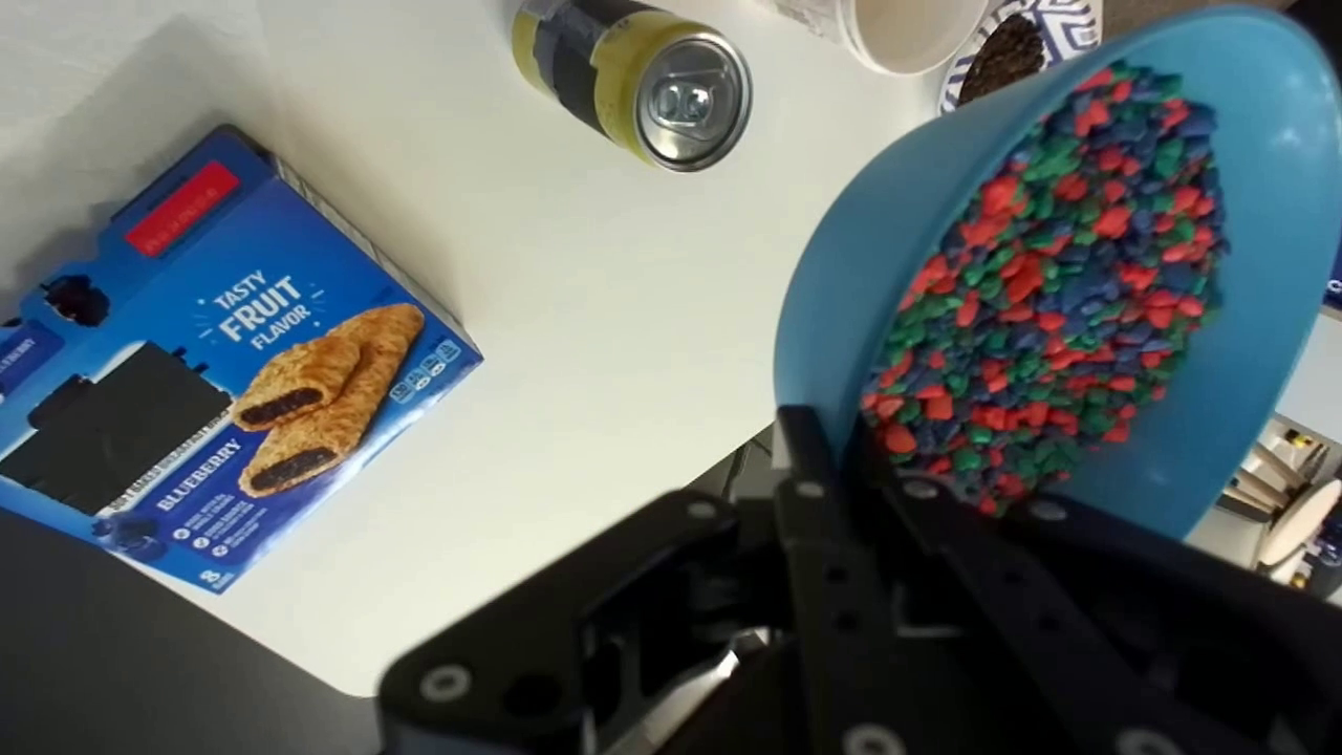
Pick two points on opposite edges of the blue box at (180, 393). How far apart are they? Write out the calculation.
Actual span ~ 19.9 cm
Opposite edges: (39, 521), (358, 233)
Span in the image = sqrt((358 - 39)**2 + (521 - 233)**2) = 430 px
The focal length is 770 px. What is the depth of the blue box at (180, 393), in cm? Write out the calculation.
Depth = focal length * actual span / span in the image = 770 * 19.9 / 430 = 35.6 cm
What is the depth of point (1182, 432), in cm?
21.6
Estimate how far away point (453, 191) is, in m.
0.418
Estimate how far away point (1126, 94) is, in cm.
17.2
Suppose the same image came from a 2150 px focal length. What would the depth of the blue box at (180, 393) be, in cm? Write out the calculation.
Depth = focal length * actual span / span in the image = 2150 * 19.9 / 430 = 99.5 cm
